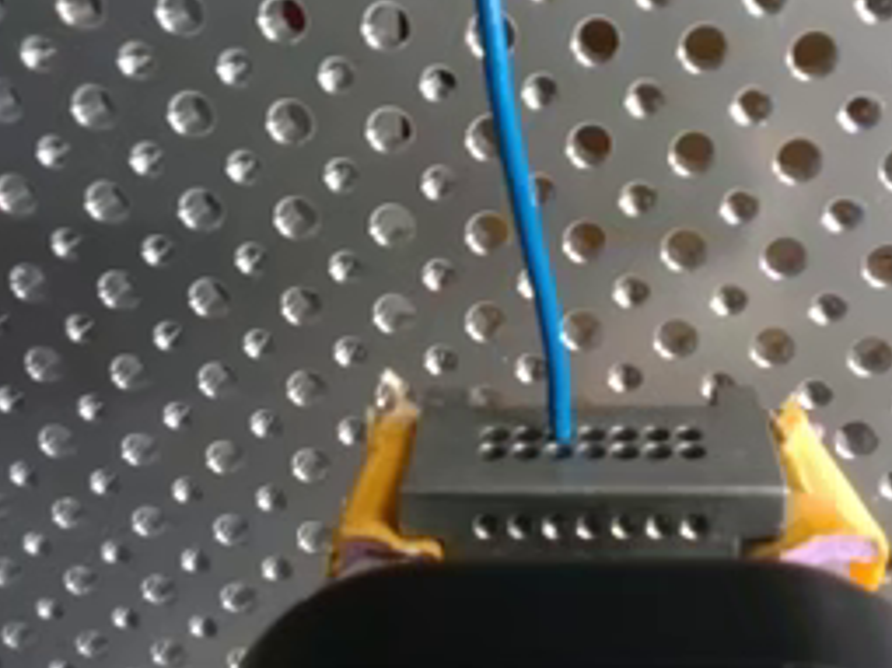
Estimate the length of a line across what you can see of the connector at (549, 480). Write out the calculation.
Real size ≈ 3.9 cm
Opposite edges: (403, 484), (781, 475)
Size in the image = √((781 − 403)² + (484 − 475)²) = 378 px
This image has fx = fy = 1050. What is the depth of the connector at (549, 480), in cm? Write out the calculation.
Depth = focal length × real size / size in the image = 1050 × 3.9 / 378 = 10.8 cm
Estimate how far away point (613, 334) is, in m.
0.222
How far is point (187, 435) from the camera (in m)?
0.243
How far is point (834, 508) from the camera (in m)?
0.114
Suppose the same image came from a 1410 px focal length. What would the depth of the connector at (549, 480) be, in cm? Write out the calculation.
Depth = focal length × real size / size in the image = 1410 × 3.9 / 378 = 14.5 cm
